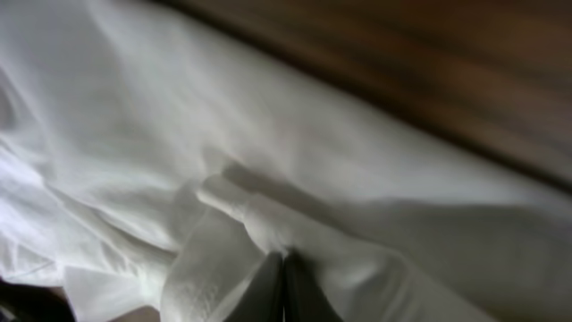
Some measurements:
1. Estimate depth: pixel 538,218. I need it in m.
Maybe 0.070 metres.
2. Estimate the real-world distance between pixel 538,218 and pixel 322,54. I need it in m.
It's about 0.067 metres.
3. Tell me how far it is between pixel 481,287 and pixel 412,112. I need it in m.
The distance is about 0.058 metres.
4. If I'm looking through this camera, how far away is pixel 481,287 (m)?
I'd say 0.086 metres.
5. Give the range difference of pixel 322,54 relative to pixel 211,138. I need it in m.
-0.031 metres, approximately.
